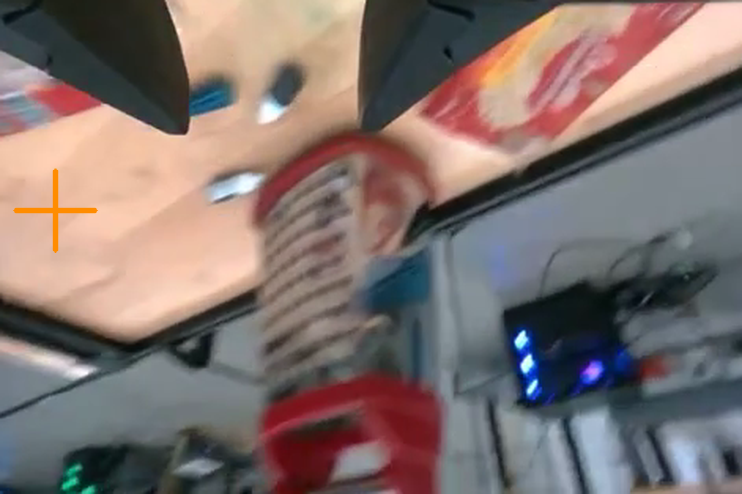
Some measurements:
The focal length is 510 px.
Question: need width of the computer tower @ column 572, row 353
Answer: 49 centimeters.

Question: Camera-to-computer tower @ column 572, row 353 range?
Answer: 225 centimeters.

